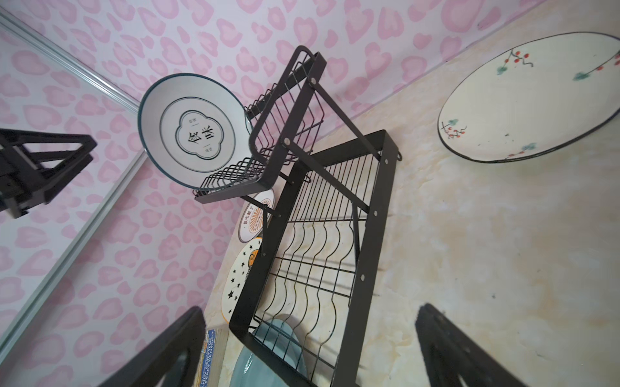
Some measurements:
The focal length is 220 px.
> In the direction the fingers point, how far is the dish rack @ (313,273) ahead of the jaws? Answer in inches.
10.8
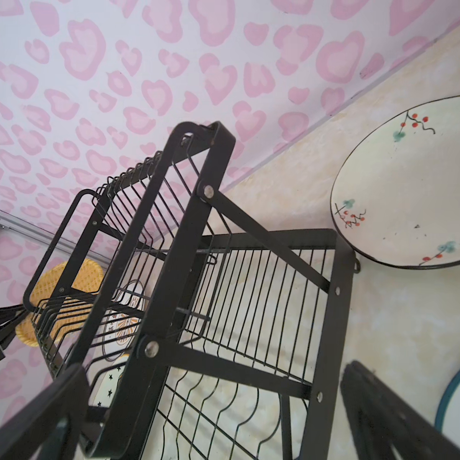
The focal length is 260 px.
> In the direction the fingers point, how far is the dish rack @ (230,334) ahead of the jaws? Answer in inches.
9.2
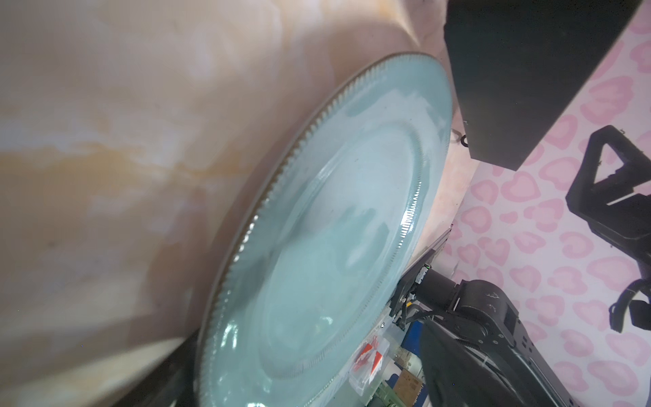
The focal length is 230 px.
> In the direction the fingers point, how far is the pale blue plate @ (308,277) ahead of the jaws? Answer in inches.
1.2
